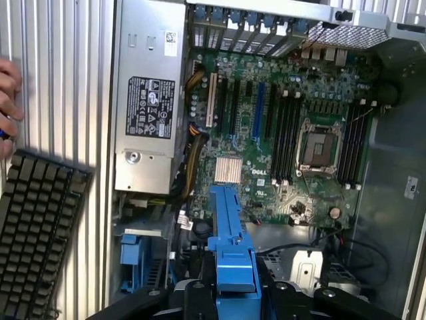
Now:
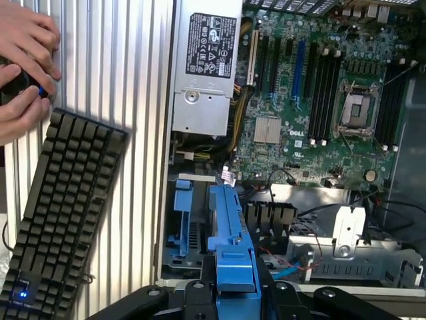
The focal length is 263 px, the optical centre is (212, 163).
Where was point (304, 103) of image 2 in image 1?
[266, 143]
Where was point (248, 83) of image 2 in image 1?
[207, 124]
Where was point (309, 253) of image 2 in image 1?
hidden
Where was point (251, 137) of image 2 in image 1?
[213, 177]
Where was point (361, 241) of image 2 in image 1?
[318, 283]
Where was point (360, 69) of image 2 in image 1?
[322, 108]
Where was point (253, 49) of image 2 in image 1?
[211, 92]
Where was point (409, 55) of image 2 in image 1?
[371, 94]
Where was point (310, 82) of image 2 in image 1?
[271, 122]
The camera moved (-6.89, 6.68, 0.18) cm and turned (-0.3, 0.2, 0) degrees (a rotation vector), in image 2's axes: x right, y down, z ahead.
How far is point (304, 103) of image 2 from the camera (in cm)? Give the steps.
In image 1: (266, 143)
Lens distortion: small
Without the rotation = (266, 143) rotated by (0.3, -0.2, 0) degrees = (265, 142)
Disparity in x = 265 - 304 = -39 px
Pixels from centre = 265 - 212 = 53 px
Depth = (focal length × move right - pixels from centre × move ahead) / disparity = (263 × (-6.89) - 53 × 0.18) / (-39) = (-1812.07 - 9.54) / (-39) = -1821.61 / (-39) = 46.7 cm
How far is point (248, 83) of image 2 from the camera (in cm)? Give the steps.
In image 1: (207, 124)
Lens distortion: small
Without the rotation = (207, 124) rotated by (0.3, -0.2, 0) degrees = (206, 123)
Disparity in x = 206 - 248 = -42 px
Pixels from centre = 206 - 212 = -6 px
Depth = (focal length × move right - pixels from centre × move ahead) / disparity = (263 × (-6.89) - (-6) × 0.18) / (-42) = (-1812.07 - (-1.08)) / (-42) = -1810.99 / (-42) = 43.1 cm
